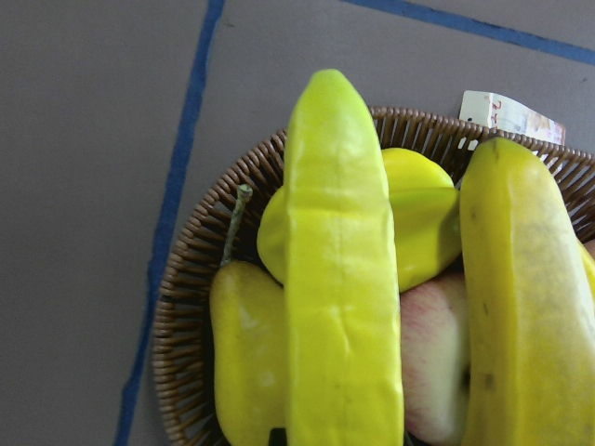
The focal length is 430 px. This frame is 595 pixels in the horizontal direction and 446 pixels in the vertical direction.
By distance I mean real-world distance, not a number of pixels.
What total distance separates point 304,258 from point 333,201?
1.7 cm

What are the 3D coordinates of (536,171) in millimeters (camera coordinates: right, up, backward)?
(100, 21, -180)

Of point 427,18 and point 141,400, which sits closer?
point 141,400

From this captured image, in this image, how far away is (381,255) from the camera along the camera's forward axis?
0.11 m

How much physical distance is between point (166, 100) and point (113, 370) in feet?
0.52

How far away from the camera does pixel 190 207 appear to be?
0.824ft

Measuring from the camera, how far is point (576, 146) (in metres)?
0.28

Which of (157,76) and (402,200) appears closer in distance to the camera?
(402,200)

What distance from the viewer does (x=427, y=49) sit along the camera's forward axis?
0.28 m

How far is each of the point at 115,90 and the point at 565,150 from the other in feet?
0.83

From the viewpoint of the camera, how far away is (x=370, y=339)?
107 mm

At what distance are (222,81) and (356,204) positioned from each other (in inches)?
6.89

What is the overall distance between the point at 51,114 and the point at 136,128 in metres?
0.05

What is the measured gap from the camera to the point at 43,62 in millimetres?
248

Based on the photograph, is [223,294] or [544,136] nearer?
[223,294]

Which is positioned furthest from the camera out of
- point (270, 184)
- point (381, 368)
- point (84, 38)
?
point (84, 38)

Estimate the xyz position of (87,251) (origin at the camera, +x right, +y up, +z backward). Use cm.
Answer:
(-11.9, -1.7, -24.4)

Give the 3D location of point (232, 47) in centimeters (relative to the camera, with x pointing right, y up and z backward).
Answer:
(-4.0, 10.6, -26.1)

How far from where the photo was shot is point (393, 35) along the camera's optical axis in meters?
0.27

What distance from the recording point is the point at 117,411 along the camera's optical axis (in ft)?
0.78

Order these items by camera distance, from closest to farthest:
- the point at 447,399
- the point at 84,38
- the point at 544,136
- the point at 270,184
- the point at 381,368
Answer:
the point at 381,368
the point at 447,399
the point at 270,184
the point at 84,38
the point at 544,136

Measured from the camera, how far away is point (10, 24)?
0.813 ft
